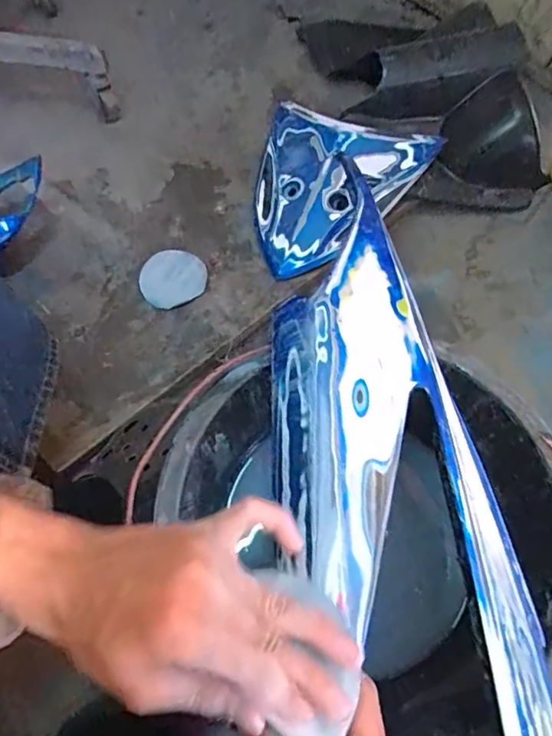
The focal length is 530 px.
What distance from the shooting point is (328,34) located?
0.938 metres

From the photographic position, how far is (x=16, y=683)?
548mm

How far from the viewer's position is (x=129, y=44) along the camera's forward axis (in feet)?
3.240

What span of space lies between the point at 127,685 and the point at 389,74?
885 mm

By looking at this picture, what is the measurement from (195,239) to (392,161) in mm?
318

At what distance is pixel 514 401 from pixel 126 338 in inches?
19.10

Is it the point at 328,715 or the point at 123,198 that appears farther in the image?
the point at 123,198

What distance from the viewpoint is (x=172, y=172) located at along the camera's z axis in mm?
844

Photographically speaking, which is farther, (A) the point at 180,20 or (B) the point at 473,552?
(A) the point at 180,20

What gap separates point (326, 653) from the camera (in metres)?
0.272

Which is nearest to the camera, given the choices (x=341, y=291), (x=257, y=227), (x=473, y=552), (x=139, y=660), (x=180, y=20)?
(x=139, y=660)

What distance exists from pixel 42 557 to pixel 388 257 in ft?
1.060

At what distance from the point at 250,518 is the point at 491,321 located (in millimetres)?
604

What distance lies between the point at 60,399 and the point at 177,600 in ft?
1.603

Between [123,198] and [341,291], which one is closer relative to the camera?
[341,291]

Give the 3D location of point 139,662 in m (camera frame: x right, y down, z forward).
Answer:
(-0.063, 0.136, 0.246)

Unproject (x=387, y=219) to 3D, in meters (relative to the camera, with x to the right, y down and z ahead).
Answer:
(0.170, -0.226, 0.808)

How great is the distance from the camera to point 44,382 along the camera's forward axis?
530 mm

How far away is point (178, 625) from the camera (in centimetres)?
24.2

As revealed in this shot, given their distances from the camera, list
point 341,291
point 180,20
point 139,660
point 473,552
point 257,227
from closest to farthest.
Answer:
point 139,660, point 473,552, point 341,291, point 257,227, point 180,20

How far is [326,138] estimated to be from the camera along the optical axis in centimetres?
79.5

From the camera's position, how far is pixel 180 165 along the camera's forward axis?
851mm

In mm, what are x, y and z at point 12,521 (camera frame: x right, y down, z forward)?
(-146, 85, 294)
